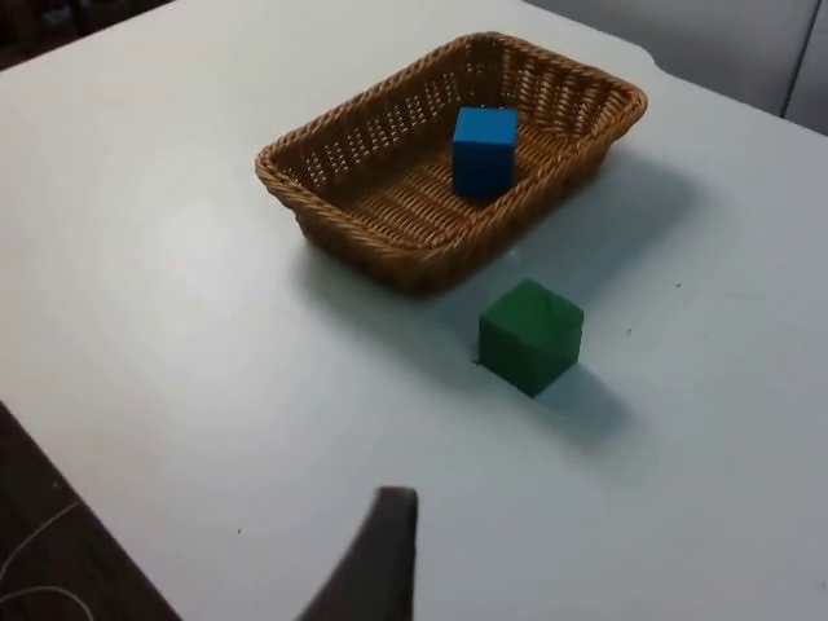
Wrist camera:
> The basket — real length?
295 mm
> Give the depth of the green cube relative to the camera.
500 mm
